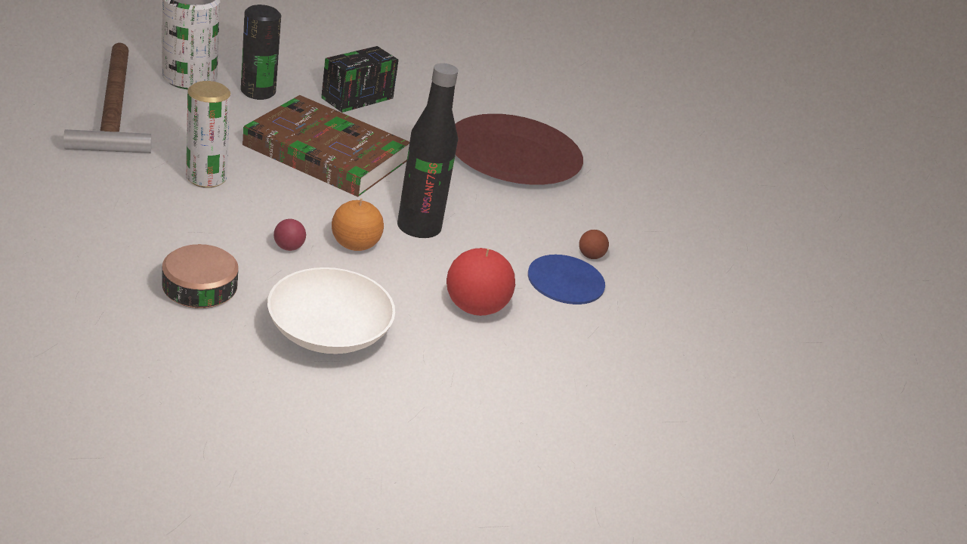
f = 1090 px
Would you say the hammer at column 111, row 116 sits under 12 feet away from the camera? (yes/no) Yes.
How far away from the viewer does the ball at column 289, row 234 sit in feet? Approximately 4.4 feet.
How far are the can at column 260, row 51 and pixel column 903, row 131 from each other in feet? Approximately 3.8 feet.
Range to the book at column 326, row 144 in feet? Approximately 5.0 feet.
